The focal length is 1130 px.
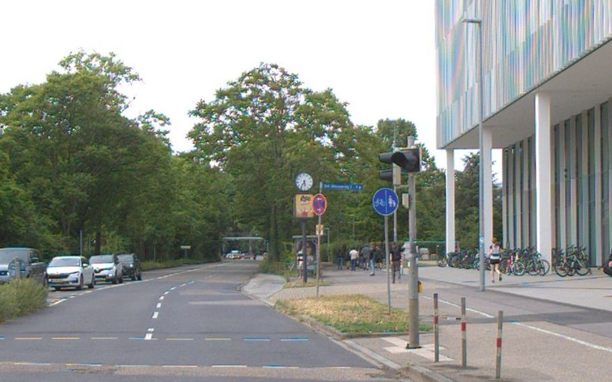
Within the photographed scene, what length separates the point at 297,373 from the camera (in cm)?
1489

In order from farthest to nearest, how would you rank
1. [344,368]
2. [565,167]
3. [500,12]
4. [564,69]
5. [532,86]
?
[565,167], [500,12], [532,86], [564,69], [344,368]

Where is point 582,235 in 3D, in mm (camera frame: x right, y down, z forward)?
(14394, 2261, 59402)

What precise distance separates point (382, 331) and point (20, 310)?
10.5 meters

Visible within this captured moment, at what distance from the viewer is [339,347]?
1932 cm

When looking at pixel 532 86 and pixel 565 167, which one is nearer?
pixel 532 86

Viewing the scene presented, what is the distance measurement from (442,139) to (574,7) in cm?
3491

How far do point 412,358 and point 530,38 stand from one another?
3592 cm

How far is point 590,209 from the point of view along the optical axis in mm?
59567

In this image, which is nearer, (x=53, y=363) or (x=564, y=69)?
(x=53, y=363)

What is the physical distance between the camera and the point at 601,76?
1891 inches

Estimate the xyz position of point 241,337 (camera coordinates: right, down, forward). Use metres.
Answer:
(-1.24, 2.67, 21.48)

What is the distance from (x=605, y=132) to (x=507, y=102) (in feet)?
17.2

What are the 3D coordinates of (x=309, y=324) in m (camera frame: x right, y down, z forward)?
(0.07, 2.87, 25.49)

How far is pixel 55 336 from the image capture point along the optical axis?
21.2m

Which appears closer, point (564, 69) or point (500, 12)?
point (564, 69)

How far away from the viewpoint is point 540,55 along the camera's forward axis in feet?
161

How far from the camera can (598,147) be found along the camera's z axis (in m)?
57.3

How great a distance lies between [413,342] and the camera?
18.3m

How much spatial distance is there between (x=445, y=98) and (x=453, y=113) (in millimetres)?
3713

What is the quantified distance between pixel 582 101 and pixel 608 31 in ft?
58.0

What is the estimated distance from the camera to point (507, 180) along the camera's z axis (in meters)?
78.8

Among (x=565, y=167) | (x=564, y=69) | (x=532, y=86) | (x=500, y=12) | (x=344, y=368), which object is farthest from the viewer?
(x=565, y=167)
